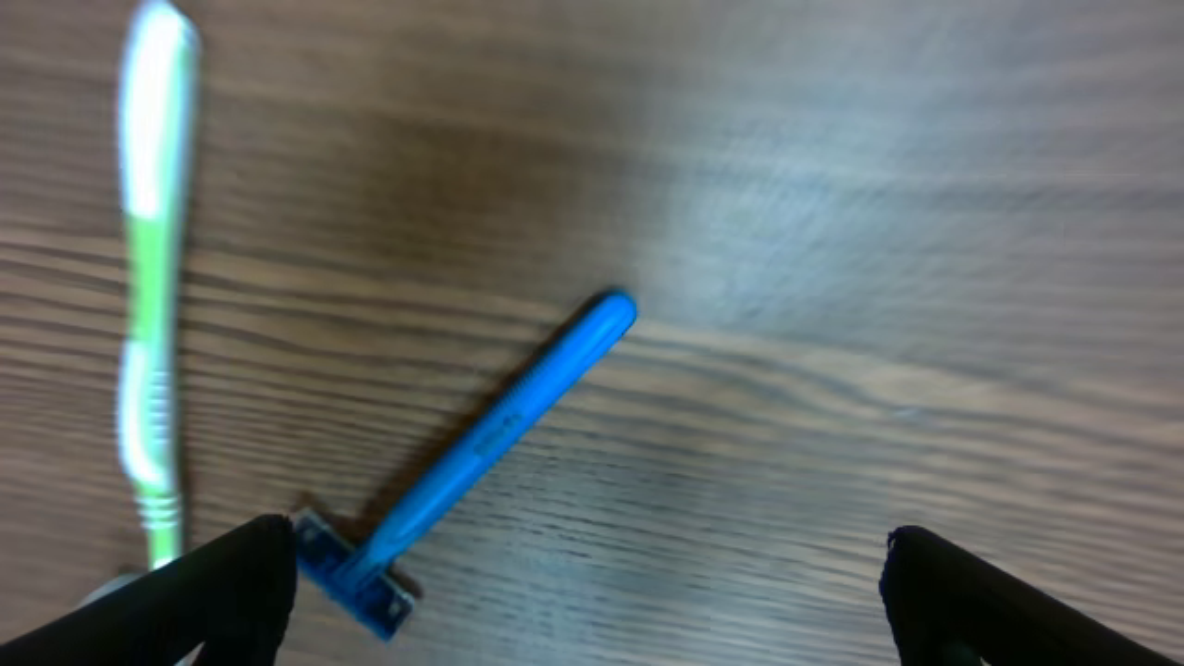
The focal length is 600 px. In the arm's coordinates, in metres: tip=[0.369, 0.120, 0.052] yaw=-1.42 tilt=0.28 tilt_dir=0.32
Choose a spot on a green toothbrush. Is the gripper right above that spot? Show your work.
Green toothbrush: at (158, 89)
Going straight down, the gripper lands at: (602, 418)
Offset right in the image ≈ -0.106 m
Offset up in the image ≈ 0.081 m
Image right, in the arm's axes = (cos(yaw), sin(yaw)) = (cos(-1.42), sin(-1.42)) = (0.150, -0.989)
Image up, in the arm's axes = (-sin(yaw), cos(yaw)) = (0.989, 0.150)
Move = offset right * image right + offset up * image up = -0.106 * (0.150, -0.989) + 0.081 * (0.989, 0.150) = (0.064, 0.117) m
Target = tip + move = (0.369, 0.120) + (0.064, 0.117) = (0.433, 0.237) m
Distance to move = sqrt(0.064^2 + 0.117^2) = 0.133 m
Lined up (within 0.02 m)? 0.133 >= 0.02, so no
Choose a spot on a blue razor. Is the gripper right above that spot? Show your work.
Blue razor: at (346, 570)
Going straight down, the gripper lands at: (602, 418)
Offset right in the image ≈ -0.066 m
Offset up in the image ≈ -0.040 m
Image right, in the arm's axes = (cos(yaw), sin(yaw)) = (cos(-1.42), sin(-1.42)) = (0.150, -0.989)
Image up, in the arm's axes = (-sin(yaw), cos(yaw)) = (0.989, 0.150)
Move = offset right * image right + offset up * image up = -0.066 * (0.150, -0.989) + (-0.040) * (0.989, 0.150) = (-0.049, 0.059) m
Target = tip + move = (0.369, 0.120) + (-0.049, 0.059) = (0.320, 0.179) m
Distance to move = sqrt((-0.049)^2 + 0.059^2) = 0.077 m
Lined up (within 0.02 m)? 0.077 >= 0.02, so no
